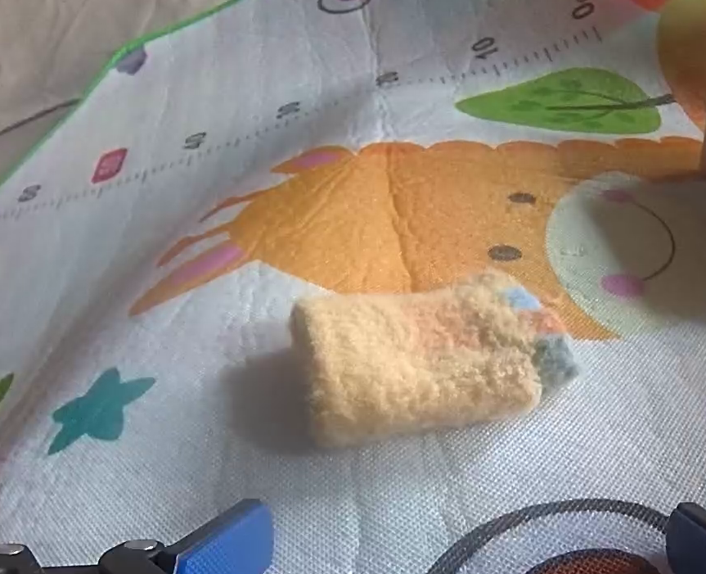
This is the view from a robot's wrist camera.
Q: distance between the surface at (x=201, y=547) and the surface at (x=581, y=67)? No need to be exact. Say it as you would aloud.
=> Fifty centimetres
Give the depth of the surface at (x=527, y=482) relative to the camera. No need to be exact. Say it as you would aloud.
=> Sixteen centimetres
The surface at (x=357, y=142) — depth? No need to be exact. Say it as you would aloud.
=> Thirty-eight centimetres
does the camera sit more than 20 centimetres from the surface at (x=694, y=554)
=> No
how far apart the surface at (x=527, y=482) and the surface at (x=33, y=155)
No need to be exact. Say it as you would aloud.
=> Seventy centimetres
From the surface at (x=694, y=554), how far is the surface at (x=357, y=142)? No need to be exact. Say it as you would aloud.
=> Thirty-two centimetres
